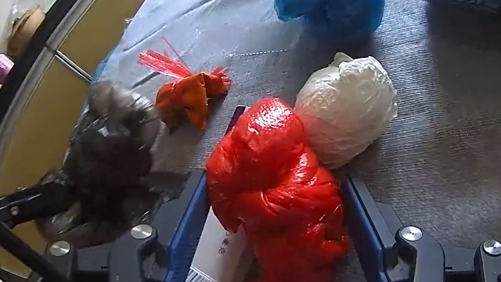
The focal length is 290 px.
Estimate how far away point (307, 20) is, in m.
0.166
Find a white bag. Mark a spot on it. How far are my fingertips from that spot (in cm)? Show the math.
Where the fingertips would meet: at (274, 179), depth ≈ 12.9 cm
White bag: at (347, 111), depth ≈ 11.6 cm
Ahead = object depth − fingertip depth = 11.6 − 12.9 = -1.3 cm
Right of the fingertips ≈ 2.9 cm
Down from the fingertips ≈ -3.1 cm
Total distance = √(ahead² + right² + down²) = √((-1.3)² + 2.9² + (-3.1)²) = 4.4 cm
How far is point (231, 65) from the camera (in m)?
0.243
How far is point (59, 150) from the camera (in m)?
0.523
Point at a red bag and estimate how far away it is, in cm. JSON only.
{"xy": [275, 192], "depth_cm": 9.9}
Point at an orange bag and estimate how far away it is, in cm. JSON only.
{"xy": [192, 97], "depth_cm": 21.8}
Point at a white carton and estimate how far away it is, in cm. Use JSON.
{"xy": [207, 277], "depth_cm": 12.2}
